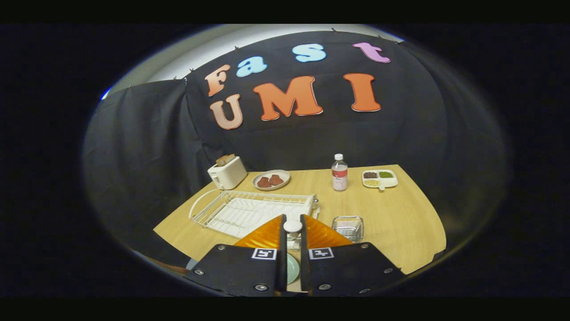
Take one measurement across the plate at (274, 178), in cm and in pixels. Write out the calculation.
Physical span: about 20.2 cm
Opposite edges: (253, 184), (290, 175)
Span in the image = sqrt((290 - 253)^2 + (184 - 175)^2) = 38 px
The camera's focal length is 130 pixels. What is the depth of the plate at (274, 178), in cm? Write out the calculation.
Depth = focal length * physical span / span in the image = 130 * 20.2 / 38 = 69.1 cm
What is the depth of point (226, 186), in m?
0.628
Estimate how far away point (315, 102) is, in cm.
56.1
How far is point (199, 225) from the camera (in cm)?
43.3
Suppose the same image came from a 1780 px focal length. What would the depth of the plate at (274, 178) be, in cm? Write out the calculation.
Depth = focal length * physical span / span in the image = 1780 * 20.2 / 38 = 946.2 cm
